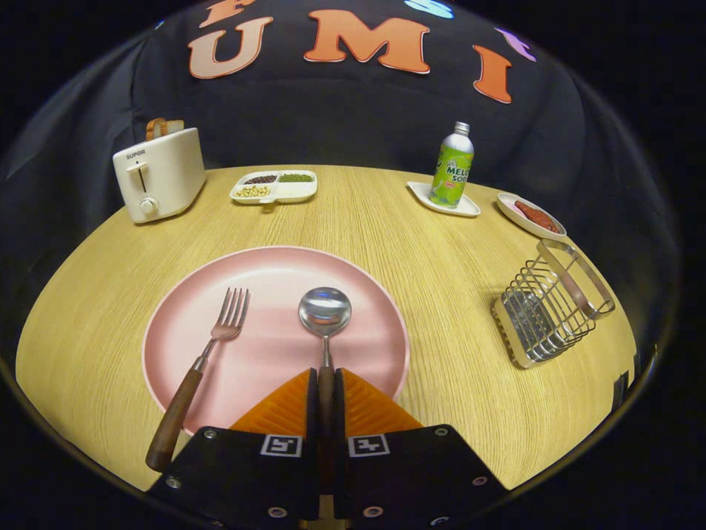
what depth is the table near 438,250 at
About 31.0 centimeters from the camera.
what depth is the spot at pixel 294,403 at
About 9.4 centimeters from the camera.
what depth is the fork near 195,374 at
About 11.5 centimeters from the camera.
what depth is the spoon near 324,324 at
About 18.1 centimeters from the camera.
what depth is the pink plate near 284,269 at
About 23.4 centimeters from the camera.
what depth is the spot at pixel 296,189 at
About 39.7 centimeters from the camera.
